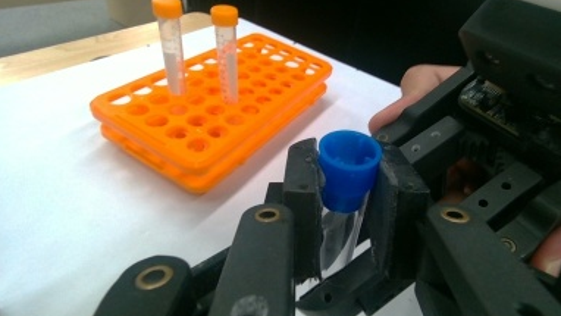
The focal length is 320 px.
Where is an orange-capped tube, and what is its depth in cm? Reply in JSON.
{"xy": [225, 13], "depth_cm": 24.6}
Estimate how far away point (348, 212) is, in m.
0.099
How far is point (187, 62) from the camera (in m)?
0.339
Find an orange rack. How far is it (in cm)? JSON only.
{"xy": [193, 135], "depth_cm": 25.7}
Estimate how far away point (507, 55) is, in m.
0.104
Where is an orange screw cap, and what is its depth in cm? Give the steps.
Position in the image: (166, 3)
Edge pixels: (153, 6), (181, 6)
Apparent size = 181 - 153 = 28 px
True size ≈ 2.0 cm
Depth = focal length · true size / apparent size = 320 · 2.0 / 28 = 22.9 cm
